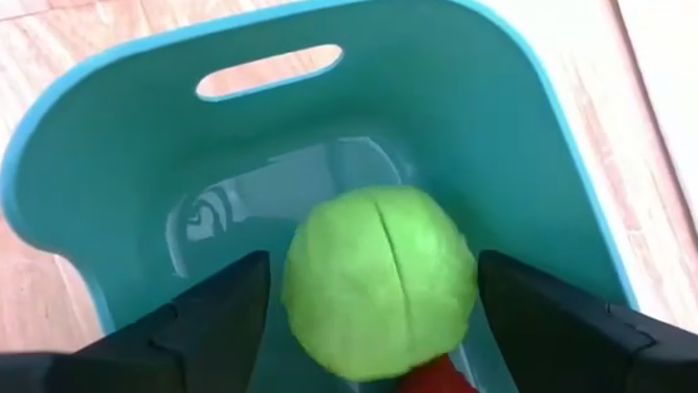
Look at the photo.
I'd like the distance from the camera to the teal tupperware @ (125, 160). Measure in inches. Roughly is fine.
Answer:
4
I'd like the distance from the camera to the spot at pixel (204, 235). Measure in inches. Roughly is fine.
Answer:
5
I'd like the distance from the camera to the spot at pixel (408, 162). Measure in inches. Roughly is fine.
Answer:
5
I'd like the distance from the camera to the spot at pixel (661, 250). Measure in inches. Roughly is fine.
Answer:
6
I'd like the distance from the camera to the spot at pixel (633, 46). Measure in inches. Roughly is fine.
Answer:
7
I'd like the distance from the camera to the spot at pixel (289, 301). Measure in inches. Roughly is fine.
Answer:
4
